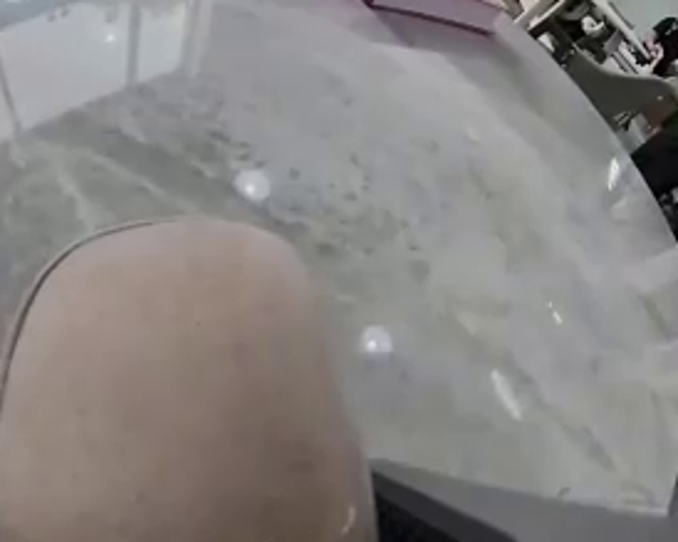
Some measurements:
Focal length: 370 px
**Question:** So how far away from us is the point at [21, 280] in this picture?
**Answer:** 3.4 inches.

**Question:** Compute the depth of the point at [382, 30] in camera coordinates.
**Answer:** It's roughly 9.9 inches from the lens.

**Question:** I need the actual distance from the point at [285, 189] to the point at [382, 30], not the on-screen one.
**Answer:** ~6.8 inches

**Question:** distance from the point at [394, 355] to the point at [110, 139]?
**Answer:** 5.4 inches

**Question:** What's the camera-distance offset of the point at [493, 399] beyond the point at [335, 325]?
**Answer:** Around 1.1 inches, I think.

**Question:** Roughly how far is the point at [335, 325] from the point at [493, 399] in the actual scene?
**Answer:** About 3.3 inches apart.

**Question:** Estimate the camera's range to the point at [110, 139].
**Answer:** I'd estimate 4.8 inches.

